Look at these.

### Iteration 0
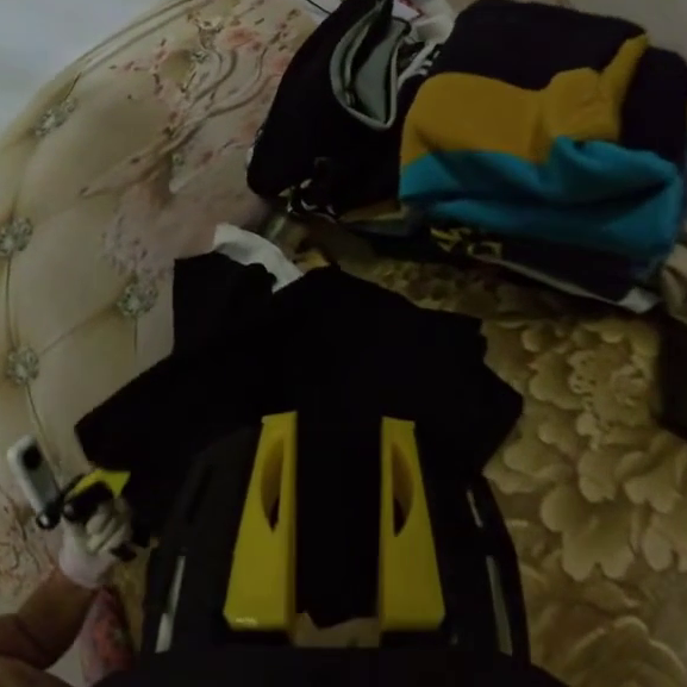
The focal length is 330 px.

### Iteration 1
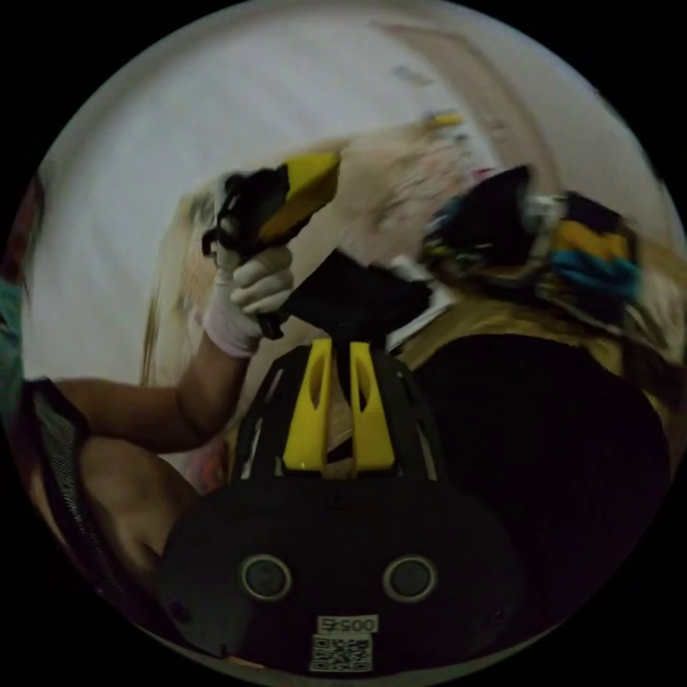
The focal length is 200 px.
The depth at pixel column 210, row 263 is 31.6 inches.
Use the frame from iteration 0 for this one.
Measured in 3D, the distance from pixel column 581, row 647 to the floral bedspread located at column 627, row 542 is 4.6 inches.
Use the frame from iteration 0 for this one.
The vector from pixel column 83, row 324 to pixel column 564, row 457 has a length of 45.5 inches.
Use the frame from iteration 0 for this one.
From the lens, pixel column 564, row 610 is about 8.6 inches away.
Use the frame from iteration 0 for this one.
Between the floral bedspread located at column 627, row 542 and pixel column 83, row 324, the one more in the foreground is the floral bedspread located at column 627, row 542.
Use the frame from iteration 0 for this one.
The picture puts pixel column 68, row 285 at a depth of 31.0 inches.
